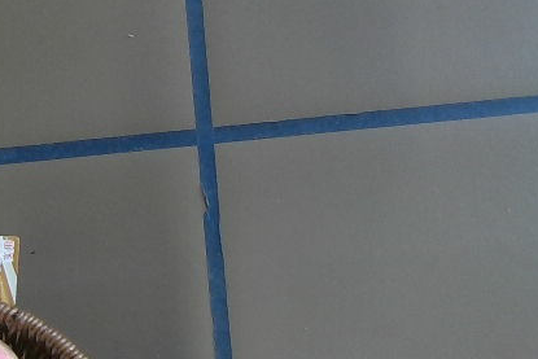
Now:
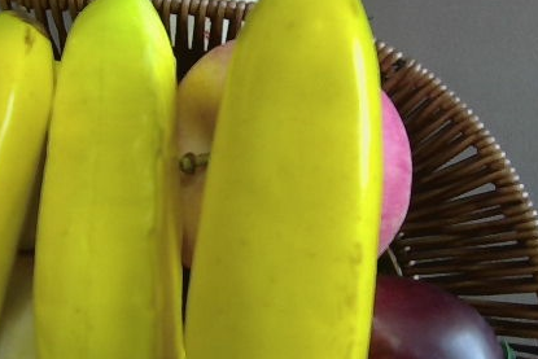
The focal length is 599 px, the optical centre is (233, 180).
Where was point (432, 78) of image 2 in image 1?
[36, 322]
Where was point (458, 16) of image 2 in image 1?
[91, 241]
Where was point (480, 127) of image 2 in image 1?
[69, 351]
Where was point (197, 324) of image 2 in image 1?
out of view
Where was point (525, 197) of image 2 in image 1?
out of view
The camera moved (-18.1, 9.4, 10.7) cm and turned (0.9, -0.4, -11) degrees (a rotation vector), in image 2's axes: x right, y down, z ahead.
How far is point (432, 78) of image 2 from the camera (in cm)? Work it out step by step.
Match in image 1: (36, 322)
Lens distortion: small
Corrected for the turn = (36, 322) rotated by (-0.9, 0.4, 11) degrees = (16, 292)
Disparity in x = 16 - 432 = -416 px
Pixels from centre = 16 - 233 = -217 px
Depth = (focal length × move right - pixels from centre × move ahead) / disparity = (599 × (-18.1) - (-217) × 10.7) / (-416) = (-10841.9 - (-2321.9)) / (-416) = -8520 / (-416) = 20.5 cm
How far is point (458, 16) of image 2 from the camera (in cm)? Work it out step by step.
Match in image 1: (91, 241)
Lens distortion: small
Corrected for the turn = (91, 241) rotated by (-0.9, 0.4, 11) degrees = (85, 223)
Disparity in x = 85 - 458 = -373 px
Pixels from centre = 85 - 233 = -148 px
Depth = (focal length × move right - pixels from centre × move ahead) / disparity = (599 × (-18.1) - (-148) × 10.7) / (-373) = (-10841.9 - (-1583.6)) / (-373) = -9258.3 / (-373) = 24.8 cm
